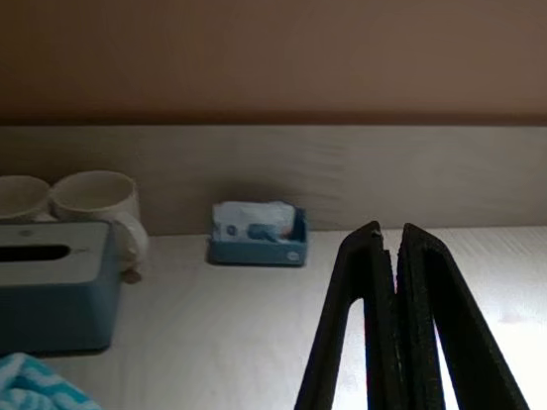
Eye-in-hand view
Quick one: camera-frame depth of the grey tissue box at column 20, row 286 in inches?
23.0 inches
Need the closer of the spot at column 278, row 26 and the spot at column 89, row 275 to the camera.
the spot at column 89, row 275
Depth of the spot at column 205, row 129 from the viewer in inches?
29.4 inches
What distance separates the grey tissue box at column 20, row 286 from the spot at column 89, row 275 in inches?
2.3 inches
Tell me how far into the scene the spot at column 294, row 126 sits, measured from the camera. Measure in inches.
29.8 inches
